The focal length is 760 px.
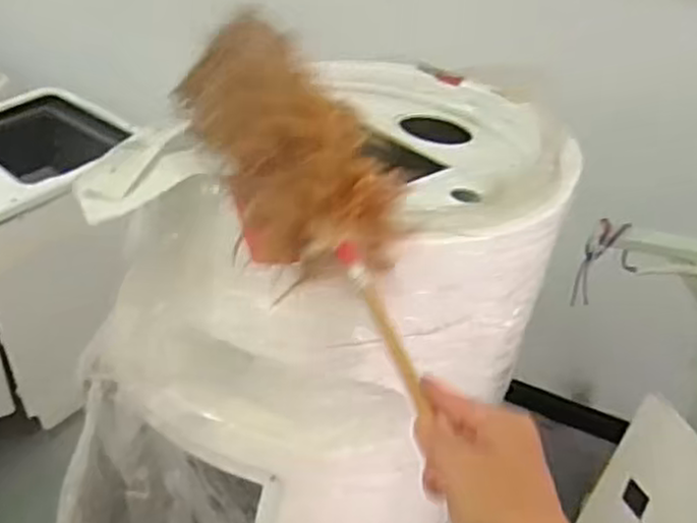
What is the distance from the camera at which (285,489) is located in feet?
2.65

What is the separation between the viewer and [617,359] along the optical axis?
182.7 cm

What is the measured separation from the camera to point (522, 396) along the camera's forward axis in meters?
2.04

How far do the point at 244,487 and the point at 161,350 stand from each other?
0.568 ft

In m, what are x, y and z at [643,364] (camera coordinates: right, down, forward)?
(0.668, 0.235, 1.771)

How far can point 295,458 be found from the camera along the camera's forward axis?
0.79 metres

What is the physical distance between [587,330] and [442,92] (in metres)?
0.99

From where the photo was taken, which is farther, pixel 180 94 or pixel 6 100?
pixel 6 100

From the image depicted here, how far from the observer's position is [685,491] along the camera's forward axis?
916 mm

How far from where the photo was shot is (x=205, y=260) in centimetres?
75.0

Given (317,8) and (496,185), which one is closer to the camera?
(496,185)

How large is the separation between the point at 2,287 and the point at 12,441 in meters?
0.38

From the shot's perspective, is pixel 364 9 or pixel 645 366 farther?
pixel 364 9

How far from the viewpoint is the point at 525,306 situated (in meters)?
0.83

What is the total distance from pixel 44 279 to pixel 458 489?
4.341ft

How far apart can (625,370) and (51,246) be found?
1.31 metres

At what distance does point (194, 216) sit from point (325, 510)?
0.35m

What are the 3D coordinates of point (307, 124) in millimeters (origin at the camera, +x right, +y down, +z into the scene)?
(-37, -121, 678)

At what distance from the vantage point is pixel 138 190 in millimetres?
734

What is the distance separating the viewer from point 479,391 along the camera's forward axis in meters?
0.81

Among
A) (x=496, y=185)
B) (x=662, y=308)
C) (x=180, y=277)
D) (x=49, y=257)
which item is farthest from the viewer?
(x=662, y=308)

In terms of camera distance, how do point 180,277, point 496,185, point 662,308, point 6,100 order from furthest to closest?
point 6,100, point 662,308, point 496,185, point 180,277

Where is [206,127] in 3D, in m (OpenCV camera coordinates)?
(-0.148, -0.139, 0.786)
